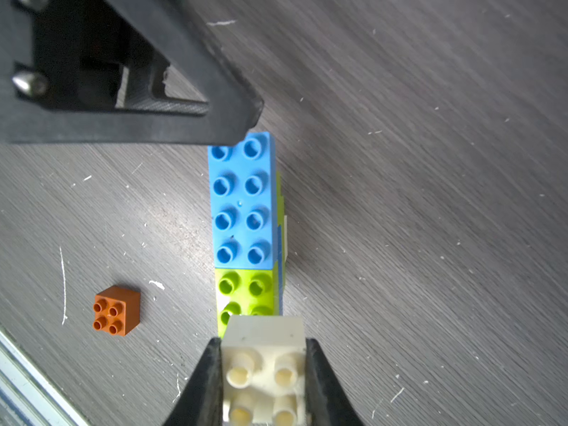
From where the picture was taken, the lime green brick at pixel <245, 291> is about 12 cm away.
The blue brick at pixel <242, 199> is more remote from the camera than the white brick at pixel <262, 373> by 3 cm.
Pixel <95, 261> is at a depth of 22 cm.
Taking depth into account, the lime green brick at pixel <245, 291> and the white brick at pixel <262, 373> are 4 cm apart.
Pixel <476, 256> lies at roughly 18 cm from the camera.
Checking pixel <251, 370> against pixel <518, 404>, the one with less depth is pixel <251, 370>.
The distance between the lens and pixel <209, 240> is 20 cm.
